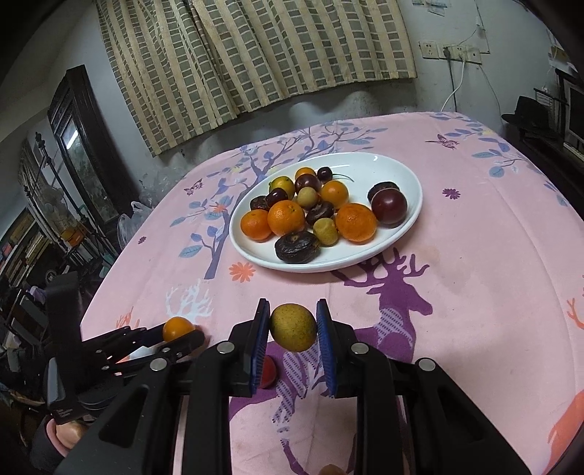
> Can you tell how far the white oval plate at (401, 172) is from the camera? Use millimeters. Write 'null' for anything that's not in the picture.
270
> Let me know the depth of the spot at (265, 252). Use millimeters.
270
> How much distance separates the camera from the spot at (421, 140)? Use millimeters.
369
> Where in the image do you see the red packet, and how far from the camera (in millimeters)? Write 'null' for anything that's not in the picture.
null
